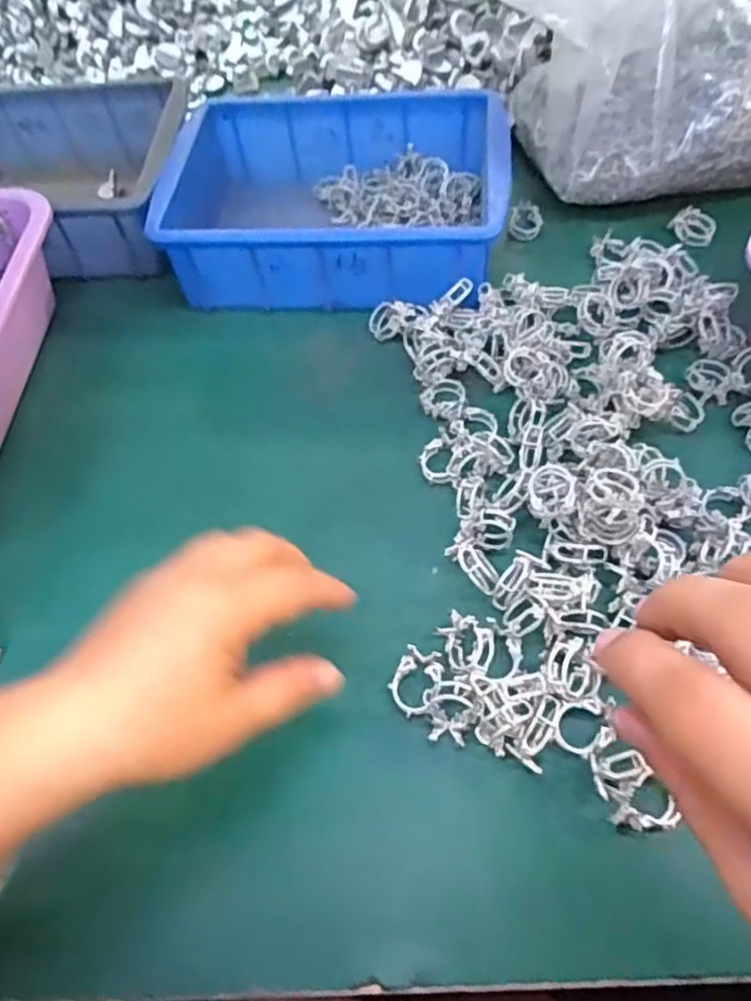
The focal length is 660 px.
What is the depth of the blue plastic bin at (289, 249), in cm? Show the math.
Edges: (147, 213), (510, 201)
Real size ~ 27.7 cm
Size in pixels = sqrt((510 - 147)**2 + (213 - 201)**2) = 363 px
Distance = focal length * real size / size in pixels = 660 * 27.7 / 363 = 50.4 cm
